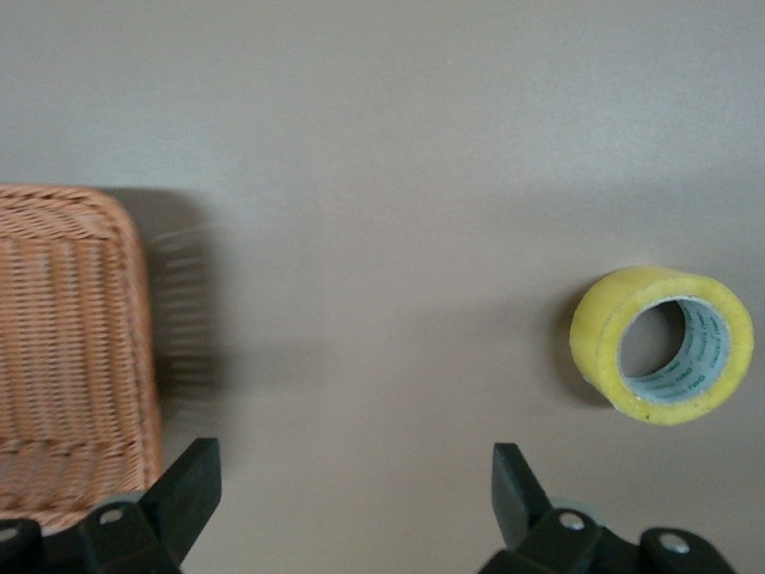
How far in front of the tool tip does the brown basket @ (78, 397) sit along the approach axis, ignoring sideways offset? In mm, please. ~208 mm
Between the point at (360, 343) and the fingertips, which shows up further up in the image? The point at (360, 343)
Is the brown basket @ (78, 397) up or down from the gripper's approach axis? Down
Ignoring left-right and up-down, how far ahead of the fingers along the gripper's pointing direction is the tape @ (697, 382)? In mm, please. ~174 mm
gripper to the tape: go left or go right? Right
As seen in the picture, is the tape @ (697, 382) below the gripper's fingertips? No
